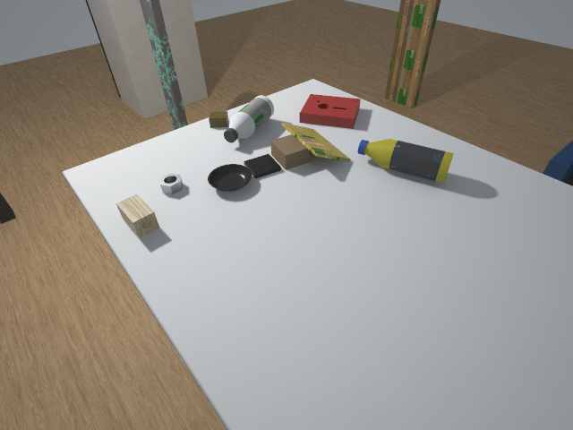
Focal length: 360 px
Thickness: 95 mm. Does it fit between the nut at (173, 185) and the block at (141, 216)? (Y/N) N
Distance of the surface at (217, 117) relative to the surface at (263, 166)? around 222 mm
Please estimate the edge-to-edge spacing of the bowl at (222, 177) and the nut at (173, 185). around 52 mm
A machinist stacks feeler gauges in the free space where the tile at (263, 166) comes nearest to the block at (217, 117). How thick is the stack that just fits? around 171 mm
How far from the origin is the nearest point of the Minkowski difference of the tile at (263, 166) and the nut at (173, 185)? around 134 mm
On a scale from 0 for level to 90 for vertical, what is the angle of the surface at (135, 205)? around 0 degrees
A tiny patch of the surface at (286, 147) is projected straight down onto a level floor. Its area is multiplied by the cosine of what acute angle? around 0 degrees
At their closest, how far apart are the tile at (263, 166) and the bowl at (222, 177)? around 10 mm
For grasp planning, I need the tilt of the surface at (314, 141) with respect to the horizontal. around 26 degrees
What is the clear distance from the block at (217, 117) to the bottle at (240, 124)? around 31 mm
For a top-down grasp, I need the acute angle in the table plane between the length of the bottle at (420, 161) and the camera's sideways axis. around 29 degrees
